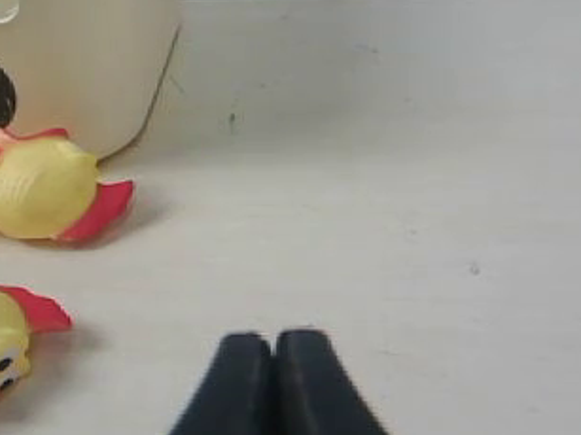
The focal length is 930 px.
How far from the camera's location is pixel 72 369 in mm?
383

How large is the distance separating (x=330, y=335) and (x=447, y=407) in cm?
5.8

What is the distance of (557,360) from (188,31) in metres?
0.374

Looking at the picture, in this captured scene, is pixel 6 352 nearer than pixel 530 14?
Yes

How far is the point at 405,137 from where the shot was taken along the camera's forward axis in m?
0.516

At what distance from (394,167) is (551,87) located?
0.419 feet

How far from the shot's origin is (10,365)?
36.0 cm

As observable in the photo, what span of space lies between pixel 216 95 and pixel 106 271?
172mm

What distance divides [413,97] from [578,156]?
0.346 feet

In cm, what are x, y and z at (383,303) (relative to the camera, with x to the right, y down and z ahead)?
(4.0, 3.7, 40.5)

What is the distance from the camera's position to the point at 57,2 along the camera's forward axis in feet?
1.431

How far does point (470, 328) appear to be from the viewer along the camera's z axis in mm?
391

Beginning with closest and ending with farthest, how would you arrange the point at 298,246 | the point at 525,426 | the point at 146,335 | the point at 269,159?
the point at 525,426 → the point at 146,335 → the point at 298,246 → the point at 269,159

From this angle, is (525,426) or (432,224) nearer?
(525,426)

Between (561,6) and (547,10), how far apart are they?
0.034 feet

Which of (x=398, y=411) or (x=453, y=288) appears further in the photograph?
(x=453, y=288)

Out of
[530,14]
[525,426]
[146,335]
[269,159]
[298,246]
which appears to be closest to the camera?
[525,426]

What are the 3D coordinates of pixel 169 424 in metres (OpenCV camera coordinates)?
(-0.046, 0.078, 0.357)

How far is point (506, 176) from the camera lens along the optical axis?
47.9 cm

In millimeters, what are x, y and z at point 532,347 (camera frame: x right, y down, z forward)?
(97, 51, 380)

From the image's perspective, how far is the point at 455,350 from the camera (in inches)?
14.99

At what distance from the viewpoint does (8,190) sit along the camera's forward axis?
1.420ft

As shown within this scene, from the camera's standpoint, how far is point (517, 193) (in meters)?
0.466
